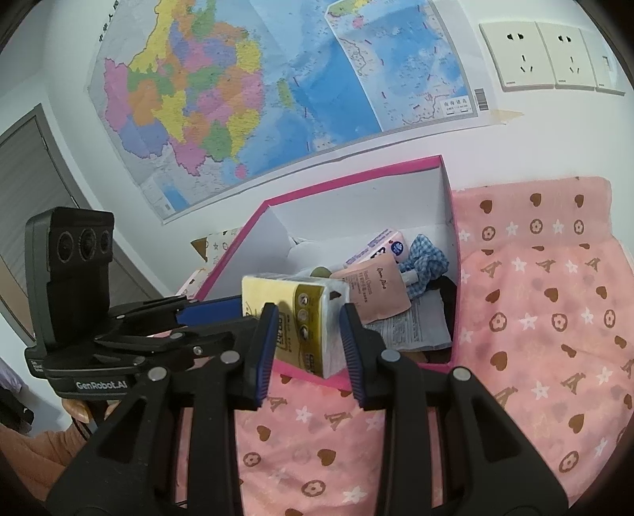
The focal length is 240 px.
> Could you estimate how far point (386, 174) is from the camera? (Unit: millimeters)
291 mm
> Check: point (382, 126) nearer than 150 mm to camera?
nope
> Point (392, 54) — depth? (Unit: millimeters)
206 mm
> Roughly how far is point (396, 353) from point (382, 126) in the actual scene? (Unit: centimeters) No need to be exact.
29 cm
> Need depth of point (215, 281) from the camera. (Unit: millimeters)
318 mm
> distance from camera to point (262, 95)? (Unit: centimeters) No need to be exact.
31 cm
